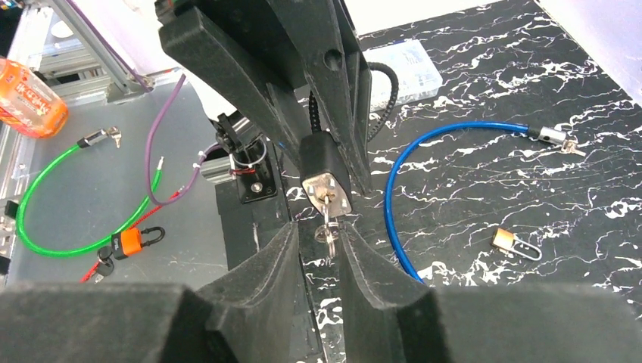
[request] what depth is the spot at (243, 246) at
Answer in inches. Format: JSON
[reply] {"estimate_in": 21.9}
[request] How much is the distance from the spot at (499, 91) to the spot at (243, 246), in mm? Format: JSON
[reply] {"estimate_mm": 593}
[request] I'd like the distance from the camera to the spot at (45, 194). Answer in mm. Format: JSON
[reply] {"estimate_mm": 643}
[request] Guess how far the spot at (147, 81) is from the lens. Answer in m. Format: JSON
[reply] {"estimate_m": 0.766}
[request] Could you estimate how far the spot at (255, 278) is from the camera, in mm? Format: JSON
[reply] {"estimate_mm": 82}
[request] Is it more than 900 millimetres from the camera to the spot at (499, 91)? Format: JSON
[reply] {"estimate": false}
